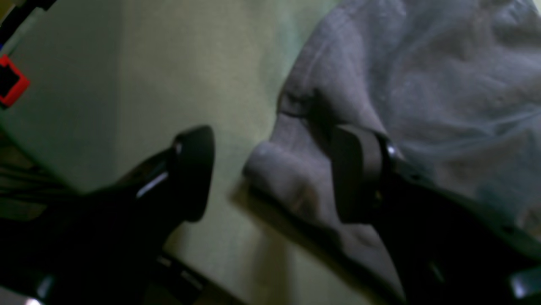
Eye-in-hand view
distant one of the surface at (x=522, y=198), the surface at (x=83, y=100):
surface at (x=83, y=100)
the surface at (x=370, y=65) distance to camera (cm):
19
the surface at (x=258, y=220) distance to camera (cm):
15
distance between the surface at (x=258, y=220) and the surface at (x=522, y=198) (cm):
18
the surface at (x=450, y=45) distance from viewpoint (cm):
19
the surface at (x=217, y=76) camera depth (cm):
19
